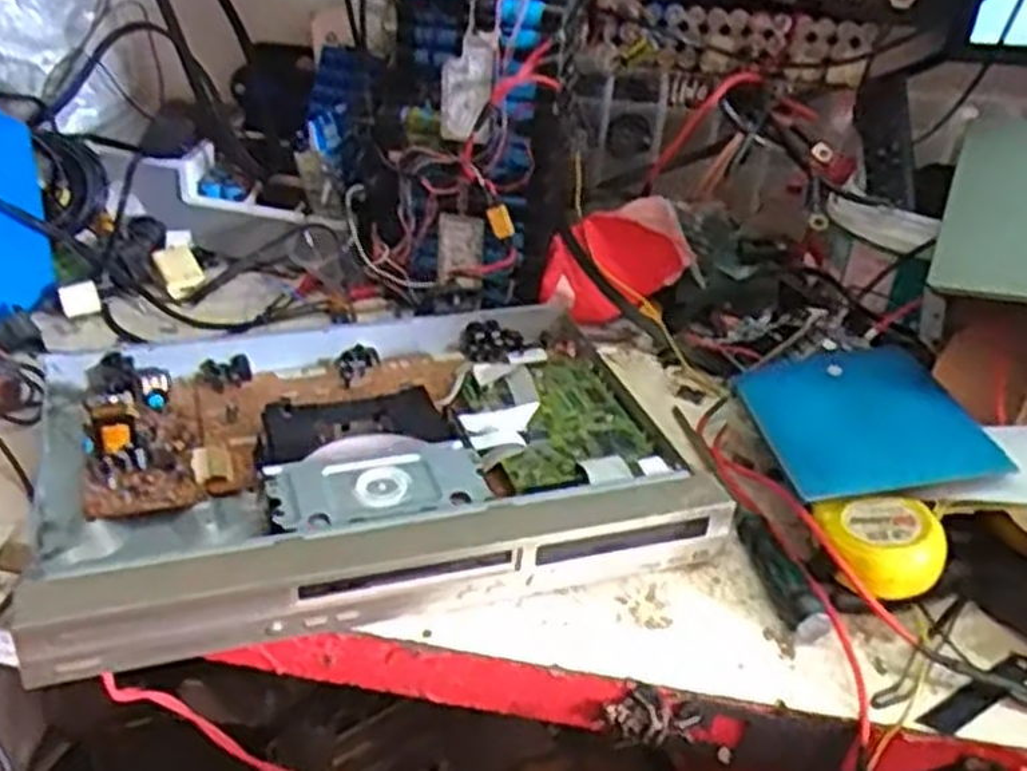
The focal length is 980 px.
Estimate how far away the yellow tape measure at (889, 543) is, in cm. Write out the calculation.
Edge pixels: (821, 529), (944, 529)
Actual size ~ 7.5 cm
Size in pixels = 944 - 821 = 123 px
Depth = focal length * actual size / size in pixels = 980 * 7.5 / 123 = 59.8 cm
